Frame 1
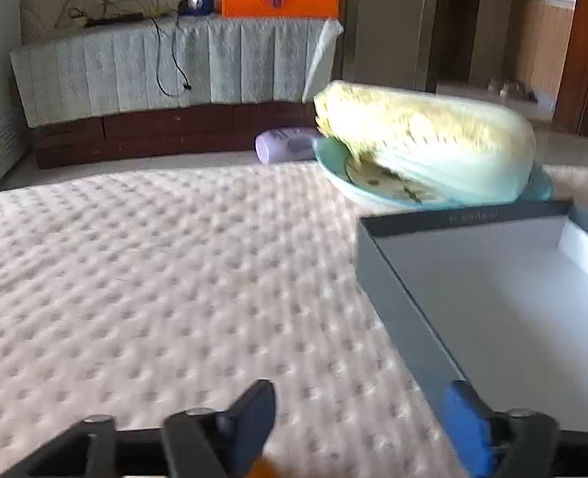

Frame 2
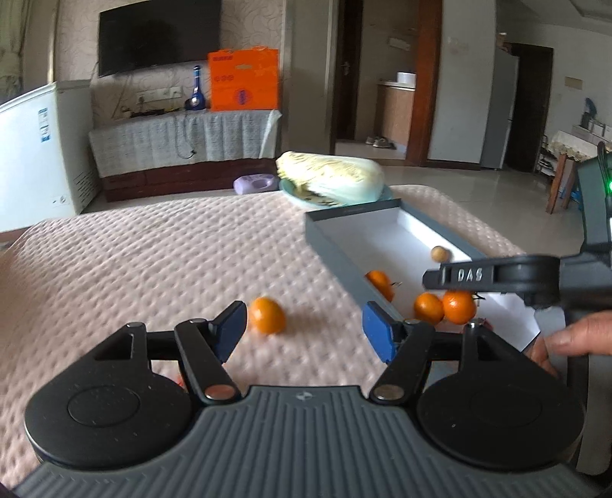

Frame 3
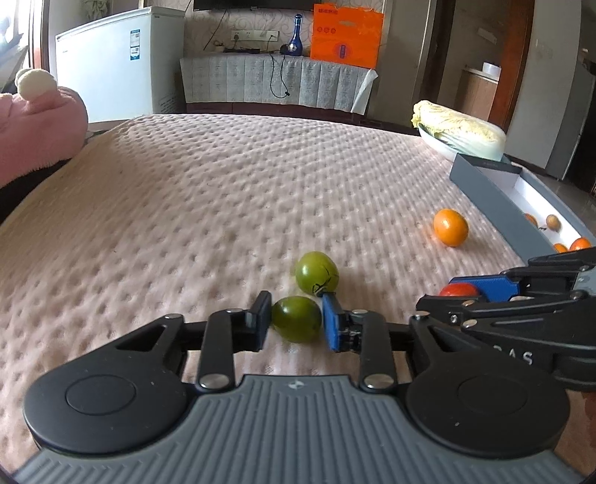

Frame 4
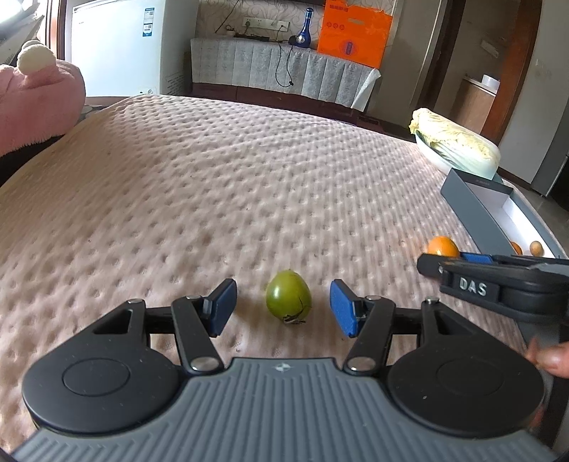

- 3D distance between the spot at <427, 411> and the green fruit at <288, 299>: 0.4 ft.
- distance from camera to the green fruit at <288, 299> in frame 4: 0.5 ft.
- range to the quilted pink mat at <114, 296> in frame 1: 0.9 ft.
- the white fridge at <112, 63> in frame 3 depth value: 3.9 ft.
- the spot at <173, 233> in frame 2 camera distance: 1.4 ft.
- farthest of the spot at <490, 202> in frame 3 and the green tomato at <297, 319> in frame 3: The spot at <490, 202> in frame 3.
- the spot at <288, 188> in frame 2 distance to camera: 1.7 ft.
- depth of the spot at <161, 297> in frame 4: 0.5 ft.
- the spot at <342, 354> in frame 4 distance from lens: 0.5 ft.
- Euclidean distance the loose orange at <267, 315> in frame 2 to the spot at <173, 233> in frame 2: 0.8 ft.
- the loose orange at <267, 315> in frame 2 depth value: 0.8 ft.
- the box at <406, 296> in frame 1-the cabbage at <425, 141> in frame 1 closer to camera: The box.
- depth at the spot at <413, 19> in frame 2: 9.0 ft.
